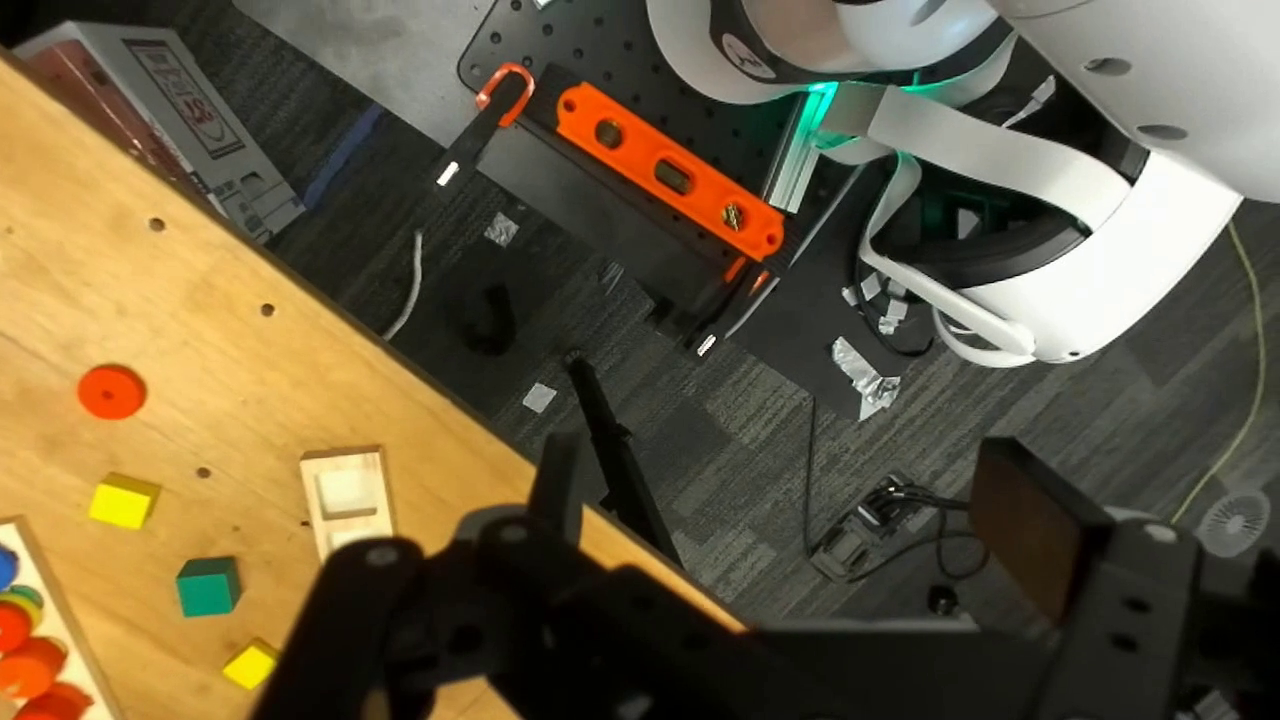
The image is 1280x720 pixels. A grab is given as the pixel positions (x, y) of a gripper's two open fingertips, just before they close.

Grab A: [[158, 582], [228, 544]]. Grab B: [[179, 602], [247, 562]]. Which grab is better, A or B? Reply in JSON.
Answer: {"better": "B", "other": "slips"}

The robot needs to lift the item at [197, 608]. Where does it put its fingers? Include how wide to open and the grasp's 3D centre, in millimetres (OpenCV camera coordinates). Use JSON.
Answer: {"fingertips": [[172, 585], [254, 576]], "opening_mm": 56, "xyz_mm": [-315, 160, 539]}

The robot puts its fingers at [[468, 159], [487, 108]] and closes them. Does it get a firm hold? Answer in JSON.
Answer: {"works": false, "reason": "too_narrow"}

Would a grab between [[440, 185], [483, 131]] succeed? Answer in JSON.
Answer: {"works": false, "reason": "slips"}

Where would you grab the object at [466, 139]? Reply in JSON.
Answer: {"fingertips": [[457, 108], [505, 144]]}

